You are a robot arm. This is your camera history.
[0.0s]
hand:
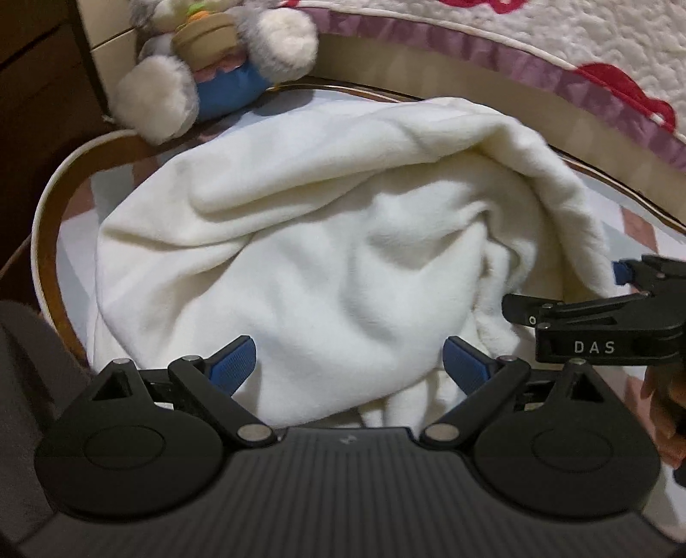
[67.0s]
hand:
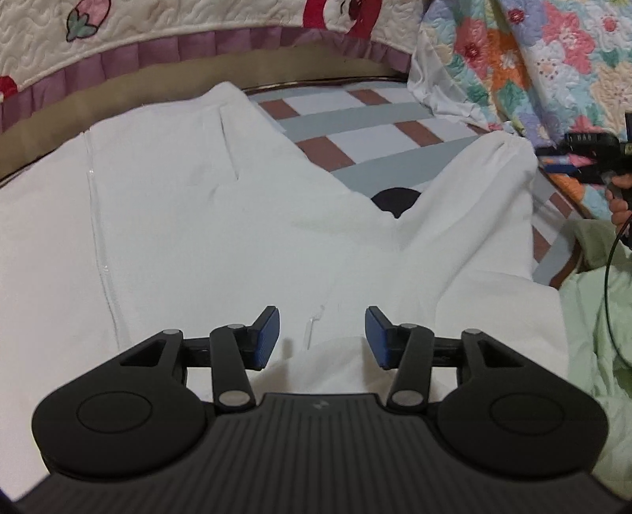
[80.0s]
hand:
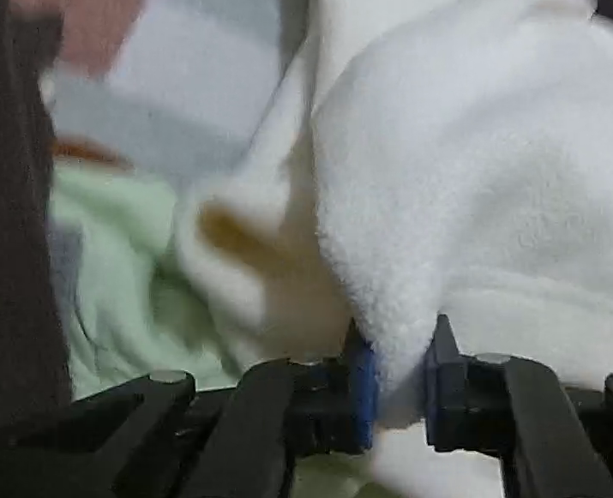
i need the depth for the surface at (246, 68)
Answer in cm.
Maybe 29.1 cm.
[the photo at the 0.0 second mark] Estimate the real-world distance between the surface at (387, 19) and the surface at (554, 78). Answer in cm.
Around 24.3 cm.
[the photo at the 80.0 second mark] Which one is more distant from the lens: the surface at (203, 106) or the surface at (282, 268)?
The surface at (203, 106) is the farther one.
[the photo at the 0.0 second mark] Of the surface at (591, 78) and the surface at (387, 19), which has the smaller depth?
The closer one is the surface at (591, 78).
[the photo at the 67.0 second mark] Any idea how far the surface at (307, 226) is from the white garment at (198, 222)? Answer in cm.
~10.7 cm
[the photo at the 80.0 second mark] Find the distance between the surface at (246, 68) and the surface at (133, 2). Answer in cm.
Roughly 6.3 cm in a straight line.
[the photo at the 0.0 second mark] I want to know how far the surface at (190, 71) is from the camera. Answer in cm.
It's about 29.6 cm away.
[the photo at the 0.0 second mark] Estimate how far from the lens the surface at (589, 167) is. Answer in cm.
Around 36.2 cm.
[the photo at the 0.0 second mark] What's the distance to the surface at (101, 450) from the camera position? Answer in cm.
Maybe 4.3 cm.
